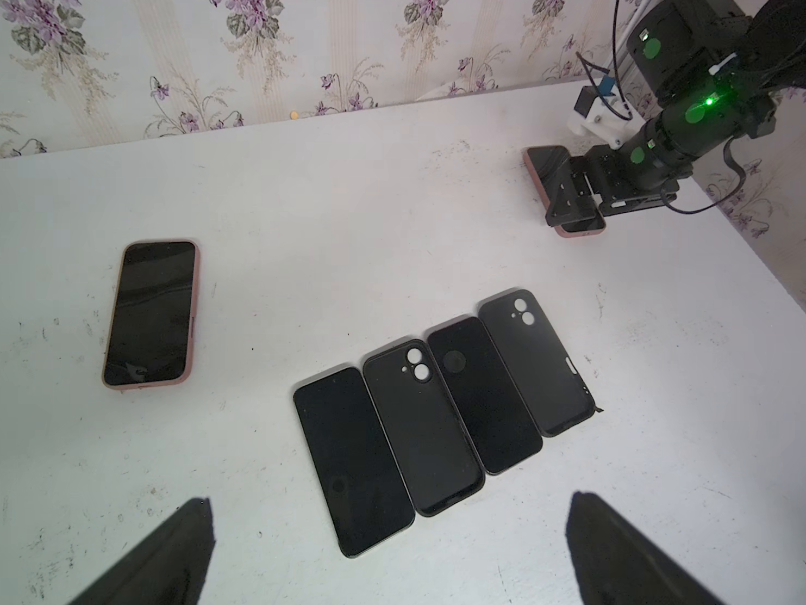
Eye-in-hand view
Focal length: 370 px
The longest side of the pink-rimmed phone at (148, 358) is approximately 15 cm.
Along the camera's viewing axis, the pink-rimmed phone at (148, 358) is 35 cm out.
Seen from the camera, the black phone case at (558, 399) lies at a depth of 40 cm.
